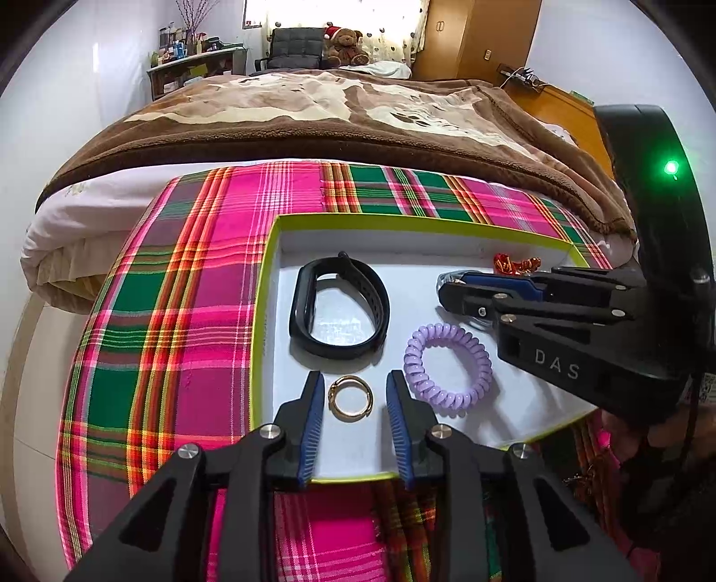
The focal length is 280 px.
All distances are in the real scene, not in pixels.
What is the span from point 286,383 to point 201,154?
1.335ft

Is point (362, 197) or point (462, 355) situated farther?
point (362, 197)

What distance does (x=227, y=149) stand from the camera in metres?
0.347

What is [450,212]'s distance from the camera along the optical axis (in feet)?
0.826

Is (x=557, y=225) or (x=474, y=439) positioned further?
(x=557, y=225)

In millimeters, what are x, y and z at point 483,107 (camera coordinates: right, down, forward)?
(684, -1059, 1042)

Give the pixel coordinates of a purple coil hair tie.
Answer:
(448, 365)

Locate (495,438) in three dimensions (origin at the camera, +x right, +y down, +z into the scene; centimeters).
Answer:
(7.9, 7.3, 12.8)

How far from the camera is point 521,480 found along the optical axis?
0.053 metres

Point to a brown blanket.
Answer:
(336, 121)

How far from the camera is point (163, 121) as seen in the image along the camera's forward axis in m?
0.409

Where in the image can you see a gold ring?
[348,399]

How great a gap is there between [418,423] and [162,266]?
0.199 metres

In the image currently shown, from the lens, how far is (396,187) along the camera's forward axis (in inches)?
10.35

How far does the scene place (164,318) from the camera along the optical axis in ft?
0.478

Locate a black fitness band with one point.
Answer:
(338, 309)

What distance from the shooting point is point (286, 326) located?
0.155 m

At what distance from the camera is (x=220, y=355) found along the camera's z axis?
0.139 m

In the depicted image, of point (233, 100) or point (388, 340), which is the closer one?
point (388, 340)

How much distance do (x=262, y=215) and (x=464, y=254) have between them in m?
0.169

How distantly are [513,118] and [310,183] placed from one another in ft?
4.352
